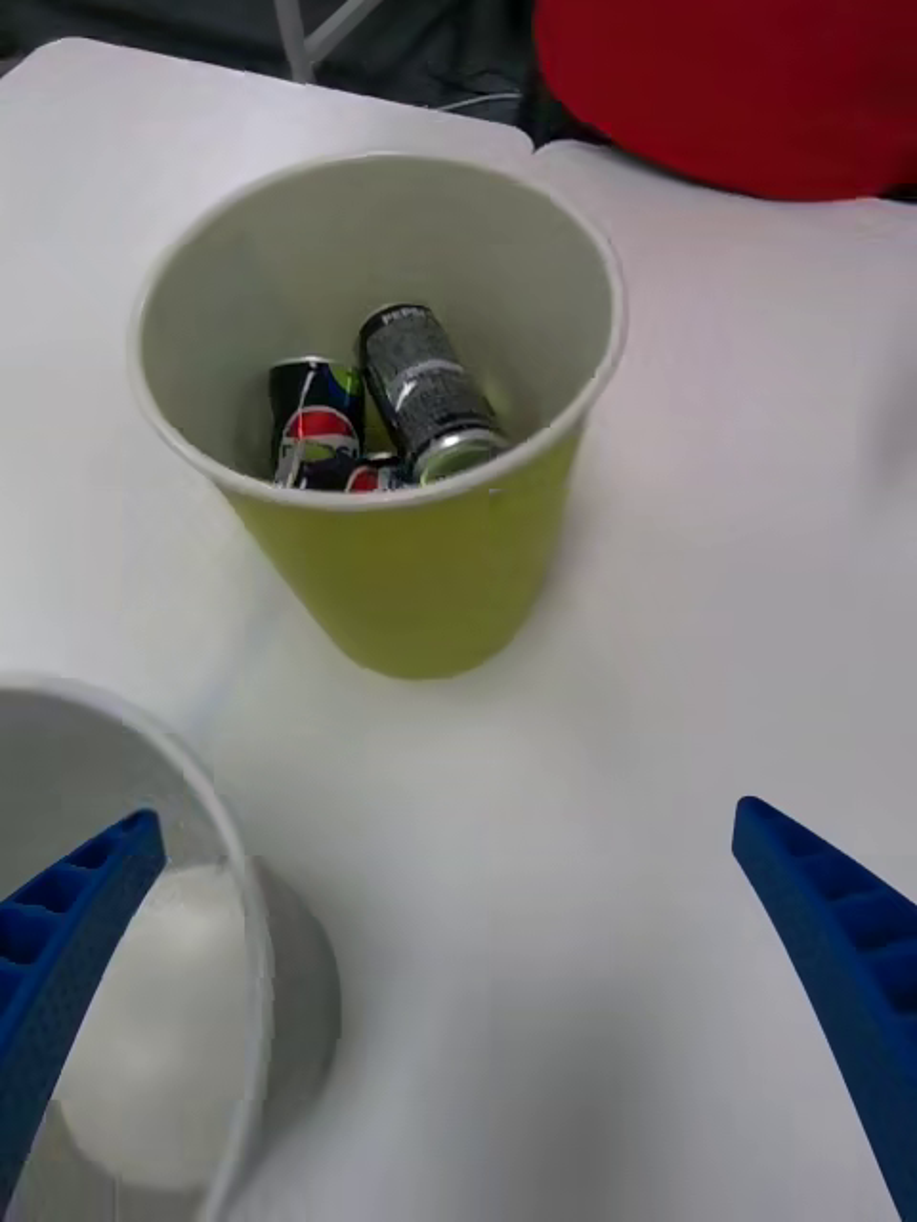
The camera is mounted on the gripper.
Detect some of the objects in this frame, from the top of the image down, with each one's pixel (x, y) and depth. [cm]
red round chair: [803, 100], 58.5 cm
black soda can: [318, 405], 38.7 cm
black soda can: [442, 426], 36.1 cm
black soda can: [341, 472], 38.5 cm
yellow-green bucket: [415, 583], 33.7 cm
white bucket: [75, 758], 28.4 cm

